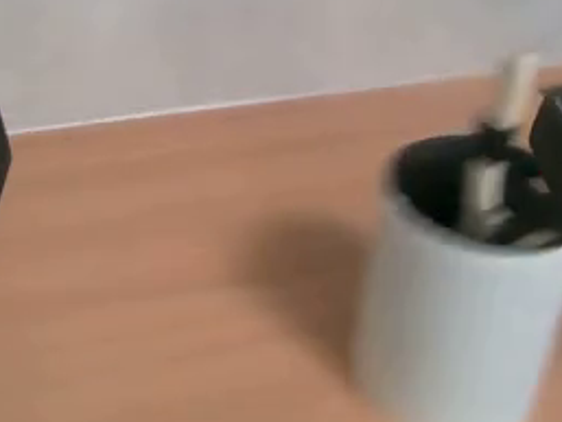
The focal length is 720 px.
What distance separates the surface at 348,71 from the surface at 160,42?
It comes to 28.6 centimetres.
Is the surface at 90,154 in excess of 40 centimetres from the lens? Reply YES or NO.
YES
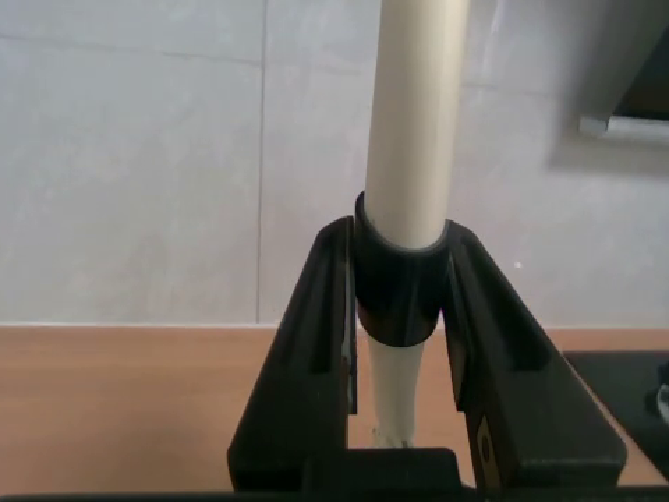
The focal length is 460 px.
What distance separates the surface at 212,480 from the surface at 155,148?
It comes to 40.9 centimetres.
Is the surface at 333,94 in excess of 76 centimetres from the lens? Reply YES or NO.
NO
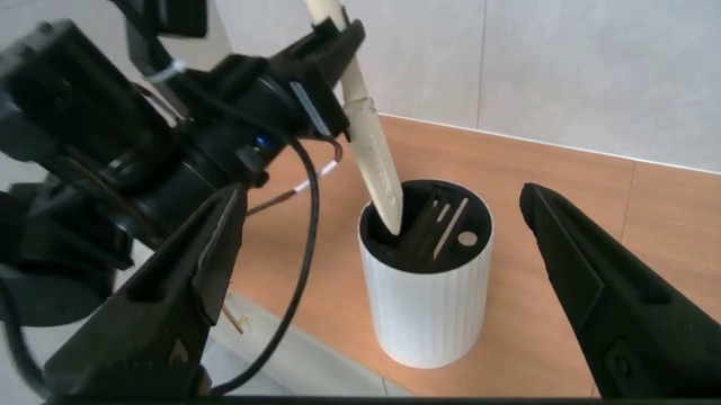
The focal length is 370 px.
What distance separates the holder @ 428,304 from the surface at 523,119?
It comes to 56.2 centimetres.
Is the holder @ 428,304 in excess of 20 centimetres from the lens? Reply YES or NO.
YES
